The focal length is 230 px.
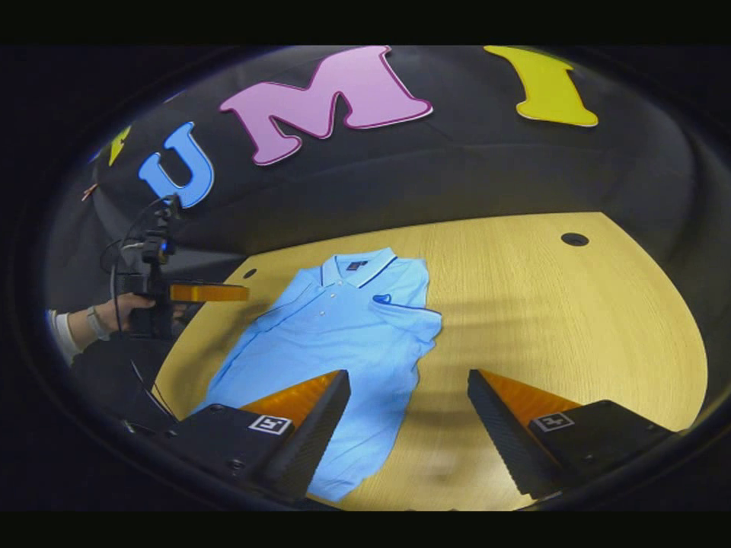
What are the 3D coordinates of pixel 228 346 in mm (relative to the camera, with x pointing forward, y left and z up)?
(438, 334, -179)

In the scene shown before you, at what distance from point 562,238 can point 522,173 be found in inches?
7.48

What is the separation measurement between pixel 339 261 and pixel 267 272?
0.829ft

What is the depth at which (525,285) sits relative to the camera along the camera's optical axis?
30.2 cm

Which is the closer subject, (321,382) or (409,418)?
(321,382)

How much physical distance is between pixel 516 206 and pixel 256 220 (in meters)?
0.702

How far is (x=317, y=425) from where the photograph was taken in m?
0.080

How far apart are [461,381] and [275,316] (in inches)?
15.07

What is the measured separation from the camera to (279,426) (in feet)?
0.220

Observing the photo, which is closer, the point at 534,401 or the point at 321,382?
the point at 534,401

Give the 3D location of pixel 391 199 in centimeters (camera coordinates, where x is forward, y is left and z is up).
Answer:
(51.1, -5.5, 19.8)

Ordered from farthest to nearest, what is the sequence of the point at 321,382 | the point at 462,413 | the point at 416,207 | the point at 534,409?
the point at 416,207 → the point at 462,413 → the point at 321,382 → the point at 534,409

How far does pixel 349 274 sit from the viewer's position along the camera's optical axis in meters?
0.490

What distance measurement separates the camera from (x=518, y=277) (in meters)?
0.322

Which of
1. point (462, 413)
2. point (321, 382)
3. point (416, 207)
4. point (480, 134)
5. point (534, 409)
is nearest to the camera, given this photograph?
point (534, 409)

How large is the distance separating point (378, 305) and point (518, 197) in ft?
1.439

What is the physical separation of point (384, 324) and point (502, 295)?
0.627 feet

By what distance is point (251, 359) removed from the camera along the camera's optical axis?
37.3 cm

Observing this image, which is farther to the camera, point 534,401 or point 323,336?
point 323,336

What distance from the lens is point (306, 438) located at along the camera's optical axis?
0.067 m

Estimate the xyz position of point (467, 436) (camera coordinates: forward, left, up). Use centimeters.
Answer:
(16.6, -10.1, -19.9)

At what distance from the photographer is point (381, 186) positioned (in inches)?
18.94

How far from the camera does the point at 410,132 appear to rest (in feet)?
1.182
